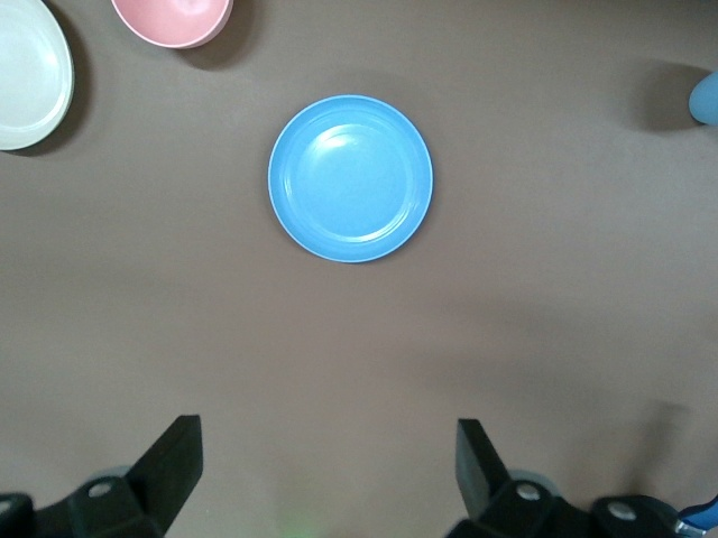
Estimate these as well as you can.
Moving forward 0.2 metres along where it's aimed, does the hand stay short of the blue plate @ (350, 163)? Yes.
How far should the fingers shift up or down, in the wrist frame, to be in line with the blue plate @ (350, 163)? Answer in a sentence. In the tool frame, the up-or-down offset from the tool line to the blue plate @ (350, 163) is 0.148 metres up.
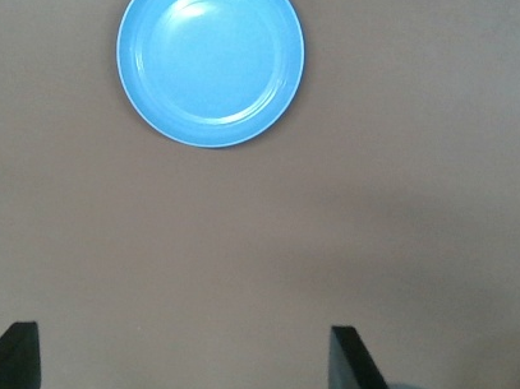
Moving forward 0.58 metres along where it's aimed, does the hand stay short of the blue plate @ (211, 40)? No.
How far should the fingers shift up or down, in the wrist frame, to be in line with the blue plate @ (211, 40)? Answer in a sentence. In the tool frame, the up-or-down offset from the tool line to the blue plate @ (211, 40) is 0.143 metres up.
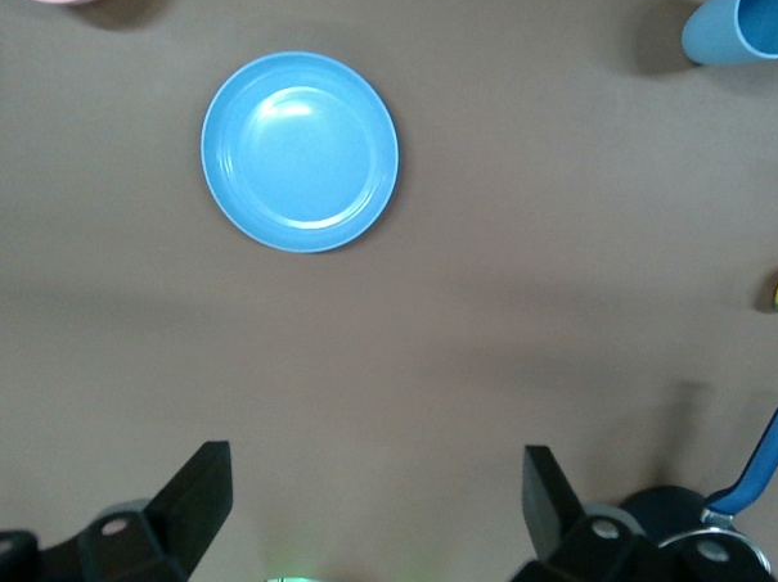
Moving forward 0.84 metres along where it's aimed, does the hand stay short of the blue plate @ (298, 145)? No.
How far should the fingers shift up or down, in the wrist frame, to be in line with the blue plate @ (298, 145)? Answer in a sentence. In the tool frame, the up-or-down offset from the tool line to the blue plate @ (298, 145) is 0.153 metres up.
